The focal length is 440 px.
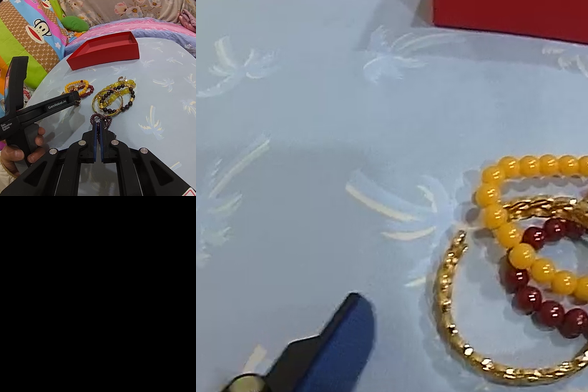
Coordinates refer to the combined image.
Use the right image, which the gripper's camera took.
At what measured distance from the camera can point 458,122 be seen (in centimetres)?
16.8

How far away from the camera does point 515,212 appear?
5.29 inches

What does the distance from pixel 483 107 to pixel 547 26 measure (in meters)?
0.060

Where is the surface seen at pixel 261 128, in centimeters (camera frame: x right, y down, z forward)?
(-5.5, -2.6, 17.5)

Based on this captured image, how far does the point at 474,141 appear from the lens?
0.162 m

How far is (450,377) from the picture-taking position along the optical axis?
11.4cm

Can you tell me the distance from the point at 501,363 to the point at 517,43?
14.9 cm

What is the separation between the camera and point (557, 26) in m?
0.188

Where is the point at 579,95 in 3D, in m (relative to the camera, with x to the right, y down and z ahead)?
(0.079, -0.043, 0.172)

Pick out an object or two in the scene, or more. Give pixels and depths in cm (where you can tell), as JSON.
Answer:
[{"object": "round blue table", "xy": [230, 173], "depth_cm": 16.3}, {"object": "gold bangle", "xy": [496, 359]}, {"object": "yellow bead bracelet", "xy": [517, 261]}]

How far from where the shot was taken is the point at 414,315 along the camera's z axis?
0.413ft

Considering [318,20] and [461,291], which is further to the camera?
[318,20]

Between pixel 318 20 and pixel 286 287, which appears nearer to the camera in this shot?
pixel 286 287

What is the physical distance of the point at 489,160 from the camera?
6.14 inches

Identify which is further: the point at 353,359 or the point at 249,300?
the point at 249,300

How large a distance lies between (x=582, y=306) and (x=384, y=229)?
0.067m

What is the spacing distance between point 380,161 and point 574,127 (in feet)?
0.253

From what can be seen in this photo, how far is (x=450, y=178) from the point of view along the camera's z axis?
0.153m
